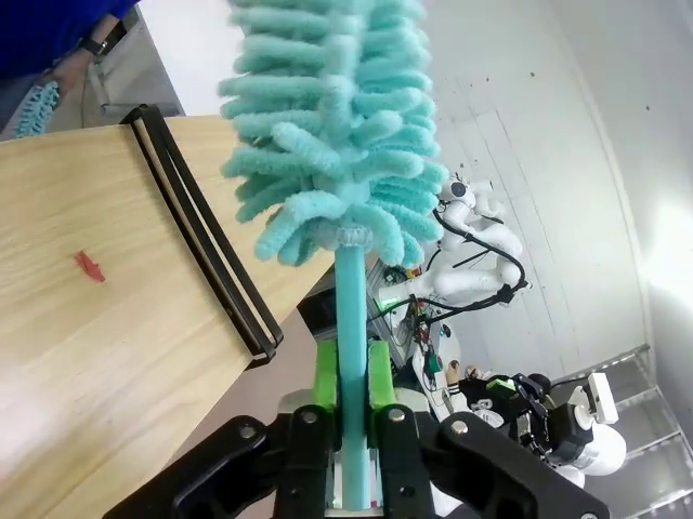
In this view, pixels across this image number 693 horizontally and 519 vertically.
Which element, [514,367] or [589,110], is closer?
[589,110]

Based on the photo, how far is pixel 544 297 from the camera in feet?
10.67

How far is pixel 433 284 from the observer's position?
1.89 meters

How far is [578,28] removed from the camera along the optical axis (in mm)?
2215

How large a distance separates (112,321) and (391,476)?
0.17 meters

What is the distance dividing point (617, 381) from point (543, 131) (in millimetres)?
2447

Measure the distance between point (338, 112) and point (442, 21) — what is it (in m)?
3.25

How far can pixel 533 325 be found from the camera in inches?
132.77

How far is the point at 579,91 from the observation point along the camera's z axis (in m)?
2.54

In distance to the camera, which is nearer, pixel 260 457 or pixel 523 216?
pixel 260 457

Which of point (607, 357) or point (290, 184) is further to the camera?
point (607, 357)

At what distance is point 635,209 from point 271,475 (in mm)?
3568

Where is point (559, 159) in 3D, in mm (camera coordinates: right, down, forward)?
(1712, -869, 2803)

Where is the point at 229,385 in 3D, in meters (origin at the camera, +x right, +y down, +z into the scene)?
(-0.078, 0.078, 0.242)

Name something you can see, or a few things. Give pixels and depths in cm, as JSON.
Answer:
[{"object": "teal fluffy duster", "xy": [336, 129], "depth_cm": 10.3}, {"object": "board", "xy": [108, 324], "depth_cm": 18.0}]

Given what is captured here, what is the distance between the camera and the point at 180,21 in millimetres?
932

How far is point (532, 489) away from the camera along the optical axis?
0.07 metres

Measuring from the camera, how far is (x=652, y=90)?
5.954 feet
